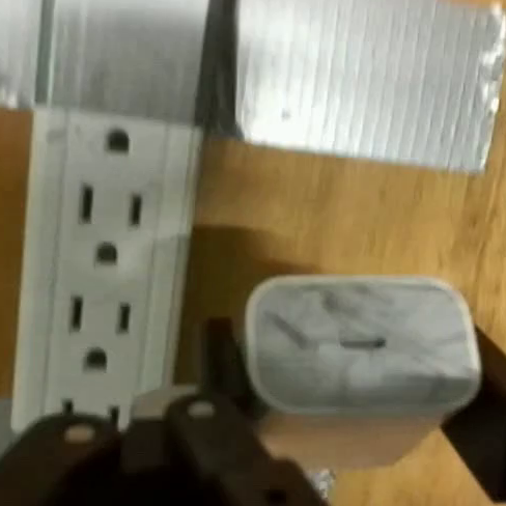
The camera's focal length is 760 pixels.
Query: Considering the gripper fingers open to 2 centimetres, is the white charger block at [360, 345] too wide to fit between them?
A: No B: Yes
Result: B
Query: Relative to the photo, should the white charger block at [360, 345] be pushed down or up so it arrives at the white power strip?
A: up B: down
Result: A
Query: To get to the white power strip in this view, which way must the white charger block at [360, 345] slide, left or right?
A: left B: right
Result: A
